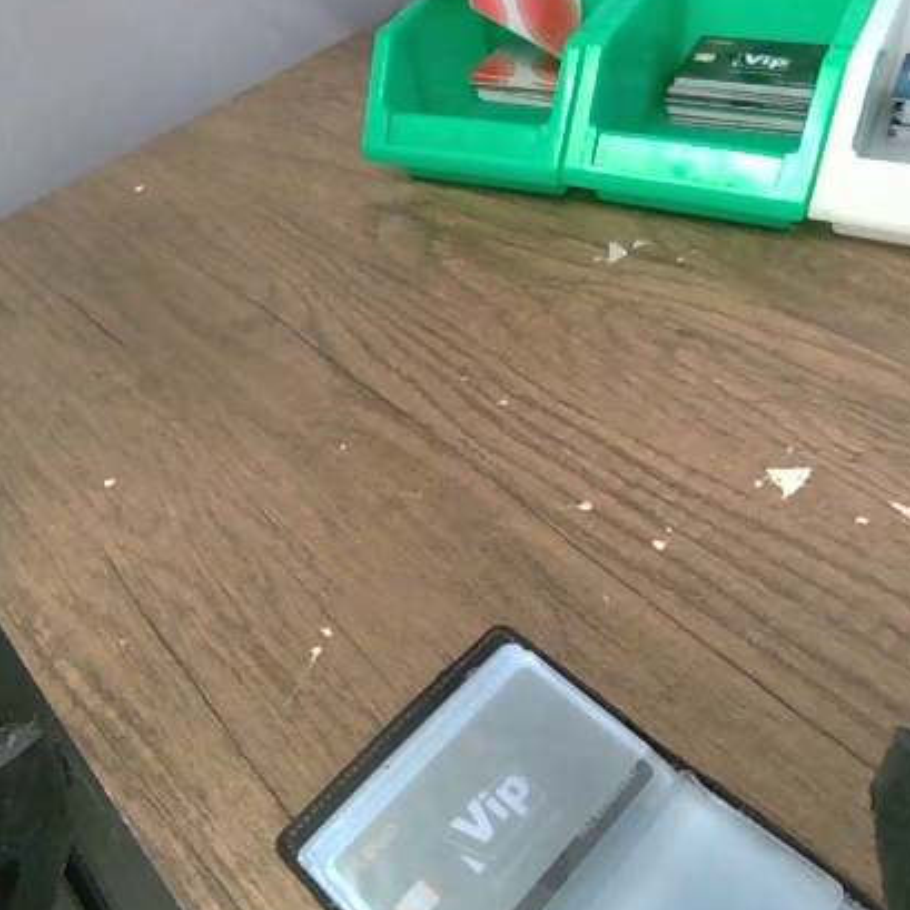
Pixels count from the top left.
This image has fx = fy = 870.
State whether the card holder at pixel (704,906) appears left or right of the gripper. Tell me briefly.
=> My answer: right.
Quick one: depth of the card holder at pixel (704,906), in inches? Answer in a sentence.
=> I'd estimate 9.1 inches.
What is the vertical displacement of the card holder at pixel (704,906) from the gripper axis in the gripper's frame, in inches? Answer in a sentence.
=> I'd say 5.2 inches down.
